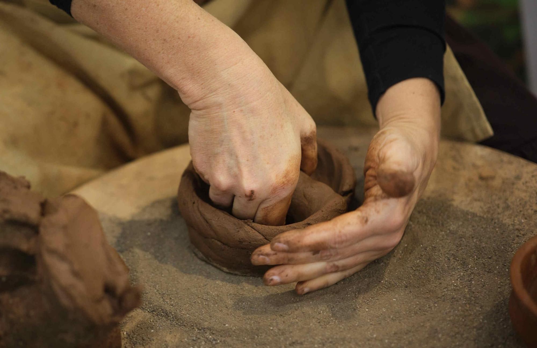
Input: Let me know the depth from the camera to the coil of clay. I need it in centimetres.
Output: 47.5
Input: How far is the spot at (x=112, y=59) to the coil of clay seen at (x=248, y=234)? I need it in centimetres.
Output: 26.3
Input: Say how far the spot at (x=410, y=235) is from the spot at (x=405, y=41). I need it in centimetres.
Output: 16.8
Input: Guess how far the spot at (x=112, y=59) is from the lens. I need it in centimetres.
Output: 64.2
